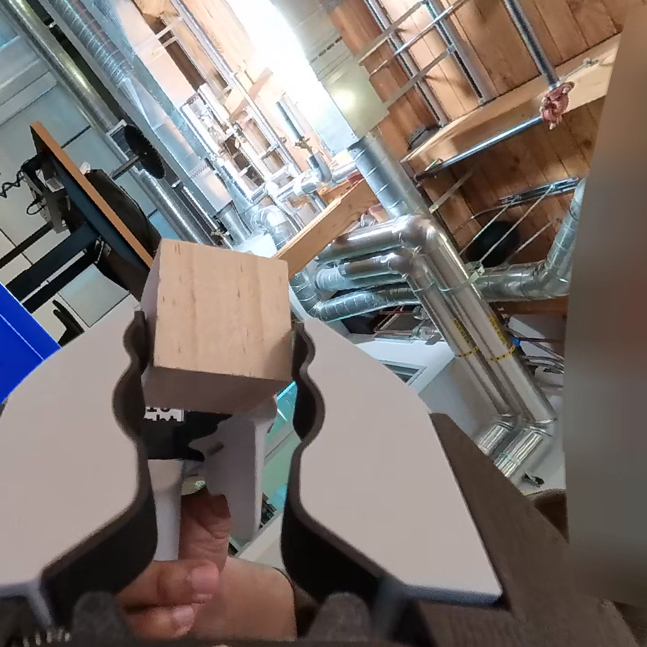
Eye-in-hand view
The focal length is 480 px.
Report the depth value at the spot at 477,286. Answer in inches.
The camera is 124.8 inches from the spot at 477,286.
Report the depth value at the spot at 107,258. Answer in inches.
The camera is 90.2 inches from the spot at 107,258.
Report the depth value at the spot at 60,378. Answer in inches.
The camera is 3.5 inches from the spot at 60,378.
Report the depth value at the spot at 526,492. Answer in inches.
The camera is 123.9 inches from the spot at 526,492.
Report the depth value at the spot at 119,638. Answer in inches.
The camera is 2.0 inches from the spot at 119,638.
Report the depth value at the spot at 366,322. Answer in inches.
The camera is 189.9 inches from the spot at 366,322.
